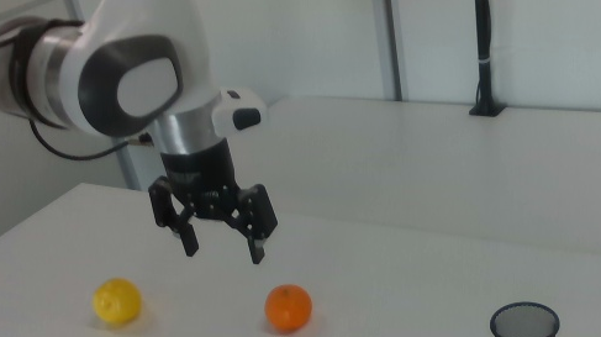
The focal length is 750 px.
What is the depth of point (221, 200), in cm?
86.9
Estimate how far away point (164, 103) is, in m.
0.720
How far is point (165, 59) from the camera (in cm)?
70.9
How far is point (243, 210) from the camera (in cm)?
89.5
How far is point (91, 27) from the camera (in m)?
0.689
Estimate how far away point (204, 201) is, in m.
0.878
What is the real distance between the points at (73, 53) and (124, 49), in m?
0.044
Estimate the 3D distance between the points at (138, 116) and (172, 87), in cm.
4.7
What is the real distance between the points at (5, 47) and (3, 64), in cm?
1.7
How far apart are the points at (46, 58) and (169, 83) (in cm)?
11.0
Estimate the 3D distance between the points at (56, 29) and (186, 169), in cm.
18.9
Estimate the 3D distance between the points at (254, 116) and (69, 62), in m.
0.209
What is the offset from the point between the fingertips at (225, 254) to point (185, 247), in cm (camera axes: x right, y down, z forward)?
-4.9, -0.9, -0.3
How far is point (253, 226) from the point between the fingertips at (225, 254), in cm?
7.1
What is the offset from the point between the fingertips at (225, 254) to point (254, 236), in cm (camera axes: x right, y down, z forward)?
4.6, -2.1, -5.2
